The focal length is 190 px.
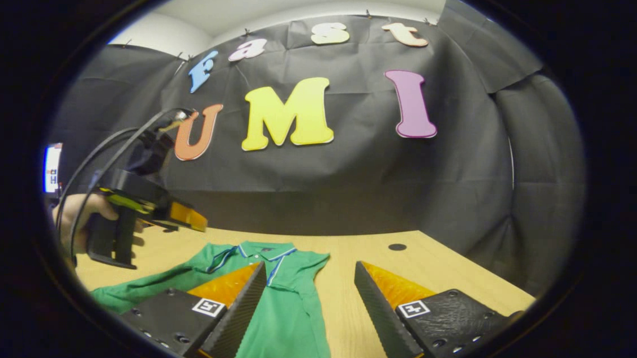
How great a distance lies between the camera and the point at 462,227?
48.2 centimetres

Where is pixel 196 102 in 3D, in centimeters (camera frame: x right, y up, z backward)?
(-65.0, 47.9, -72.7)

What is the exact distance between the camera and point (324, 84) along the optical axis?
613 millimetres

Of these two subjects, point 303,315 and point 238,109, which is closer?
point 303,315

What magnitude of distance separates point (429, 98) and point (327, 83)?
393 mm

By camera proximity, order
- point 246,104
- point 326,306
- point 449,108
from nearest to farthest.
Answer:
point 326,306 < point 449,108 < point 246,104

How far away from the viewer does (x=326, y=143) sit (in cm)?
59.0

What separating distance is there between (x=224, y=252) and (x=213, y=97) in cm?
80.1

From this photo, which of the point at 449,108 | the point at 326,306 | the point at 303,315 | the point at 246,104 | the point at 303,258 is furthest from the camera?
the point at 246,104

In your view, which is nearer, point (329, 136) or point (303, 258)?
point (303, 258)

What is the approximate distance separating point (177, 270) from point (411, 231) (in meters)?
0.74

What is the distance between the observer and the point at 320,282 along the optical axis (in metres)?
0.31

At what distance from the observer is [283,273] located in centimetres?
32.3

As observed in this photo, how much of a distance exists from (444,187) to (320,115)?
20.68 inches

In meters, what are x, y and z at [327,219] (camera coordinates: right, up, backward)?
(0.032, -0.157, -0.611)

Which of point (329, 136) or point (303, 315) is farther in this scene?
point (329, 136)

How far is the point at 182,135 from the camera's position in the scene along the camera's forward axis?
0.71 m

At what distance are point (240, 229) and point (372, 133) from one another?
2.077ft

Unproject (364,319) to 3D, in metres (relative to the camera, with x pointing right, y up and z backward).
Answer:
(0.074, -0.241, -0.189)

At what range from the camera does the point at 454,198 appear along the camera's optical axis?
0.51 meters

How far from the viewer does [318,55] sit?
65.0 cm

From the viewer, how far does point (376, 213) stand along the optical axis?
58.8 centimetres

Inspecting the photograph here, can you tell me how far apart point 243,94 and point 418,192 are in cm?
83.7
